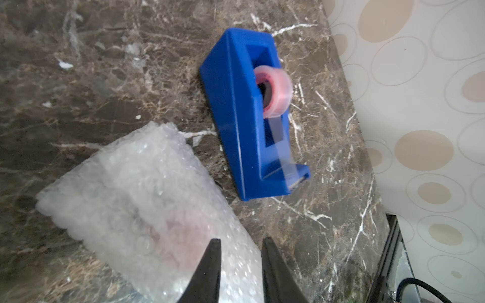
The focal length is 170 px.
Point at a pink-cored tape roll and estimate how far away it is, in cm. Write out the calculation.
Position in the image: (271, 77)
Edges: (264, 92), (292, 86)
Size in the image = √((292 − 264)² + (92 − 86)²) = 29 px
Physical size ≈ 2.5 cm
Depth = focal length × physical size / size in the image = 170 × 2.5 / 29 = 14.7 cm
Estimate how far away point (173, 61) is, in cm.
17.7
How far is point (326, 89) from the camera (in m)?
0.377
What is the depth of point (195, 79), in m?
0.190
